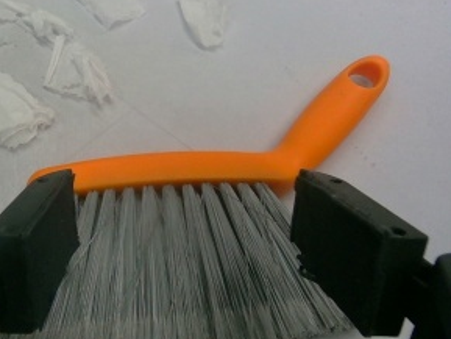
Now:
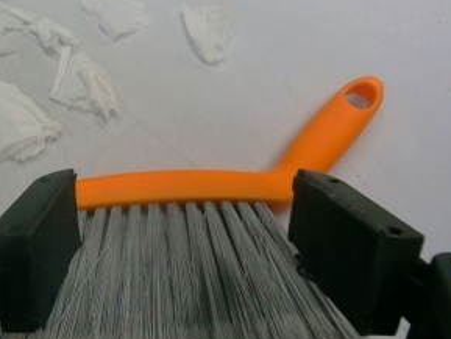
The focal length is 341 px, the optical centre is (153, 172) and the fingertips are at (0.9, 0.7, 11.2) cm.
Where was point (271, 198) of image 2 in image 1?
[272, 178]
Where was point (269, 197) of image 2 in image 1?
[270, 177]
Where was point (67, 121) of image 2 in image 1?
[61, 108]
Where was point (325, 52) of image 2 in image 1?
[327, 34]
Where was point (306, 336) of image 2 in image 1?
[313, 322]
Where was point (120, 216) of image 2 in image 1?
[114, 199]
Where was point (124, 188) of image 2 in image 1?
[118, 171]
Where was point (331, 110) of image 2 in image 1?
[335, 90]
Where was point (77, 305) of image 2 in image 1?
[66, 293]
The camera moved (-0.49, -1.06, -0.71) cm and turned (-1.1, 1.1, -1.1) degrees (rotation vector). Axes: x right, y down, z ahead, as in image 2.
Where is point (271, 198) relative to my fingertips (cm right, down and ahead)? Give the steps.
Match in image 1: (272, 178)
Lens distortion: small
Corrected for the turn = (272, 178) rotated by (1.1, -1.1, 1.1) degrees = (265, 174)
Shift in y = 174 − 198 = -24 px
Pixels from centre = 174 − 172 = 2 px
Depth = (focal length × move down − pixels from centre × move ahead) ÷ shift = (341 × (-1.06) − 2 × (-0.71)) ÷ (-24) = (-361.46 − (-1.42)) ÷ (-24) = -360.04 ÷ (-24) = 15.0 cm
Right of the camera = (x − centre x) × depth ÷ focal length = (271 − 153) × 15.0 ÷ 341 = 5.2 cm
Down from the camera = (y − centre y) × depth ÷ focal length = (198 − 172) × 15.0 ÷ 341 = 1.1 cm
Offset = (right, down, depth) − fingertips = (5.2, 1.1, 15.0) − (0.9, 0.7, 11.2) = (4.3, 0.4, 3.8) cm
Between the fingers? no
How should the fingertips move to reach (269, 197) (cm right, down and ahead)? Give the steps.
Match in image 1: (270, 177)
Lens distortion: small
Corrected for the turn = (270, 177) rotated by (1.1, -1.1, 1.1) degrees = (263, 173)
Shift in y = 173 − 197 = -24 px
Pixels from centre = 173 − 172 = 1 px
Depth = (focal length × move down − pixels from centre × move ahead) ÷ shift = (341 × (-1.06) − 1 × (-0.71)) ÷ (-24) = (-361.46 − (-0.71)) ÷ (-24) = -360.75 ÷ (-24) = 15.0 cm
Right of the camera = (x − centre x) × depth ÷ focal length = (269 − 153) × 15.0 ÷ 341 = 5.1 cm
Down from the camera = (y − centre y) × depth ÷ focal length = (197 − 172) × 15.0 ÷ 341 = 1.1 cm
Offset = (right, down, depth) − fingertips = (5.1, 1.1, 15.0) − (0.9, 0.7, 11.2) = (4.2, 0.4, 3.8) cm
Between the fingers? no
